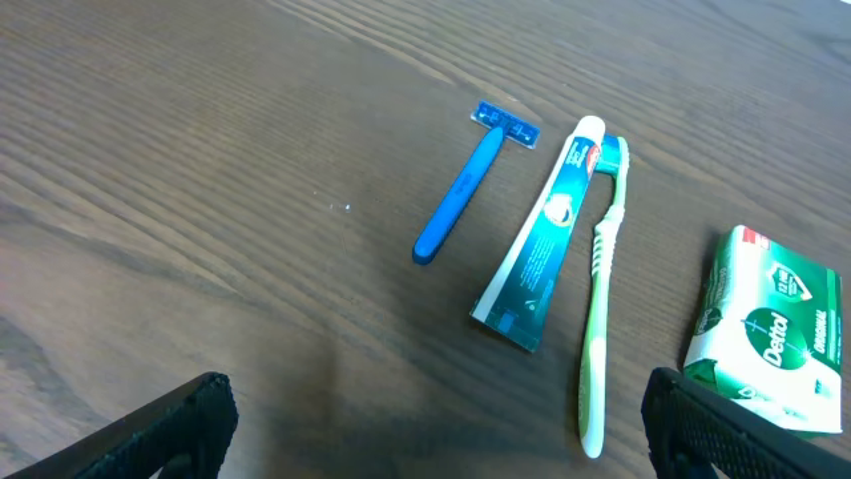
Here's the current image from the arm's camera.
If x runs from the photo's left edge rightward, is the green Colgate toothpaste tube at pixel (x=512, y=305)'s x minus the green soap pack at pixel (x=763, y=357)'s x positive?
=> no
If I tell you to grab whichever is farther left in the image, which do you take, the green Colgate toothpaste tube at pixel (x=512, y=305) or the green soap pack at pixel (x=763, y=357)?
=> the green Colgate toothpaste tube
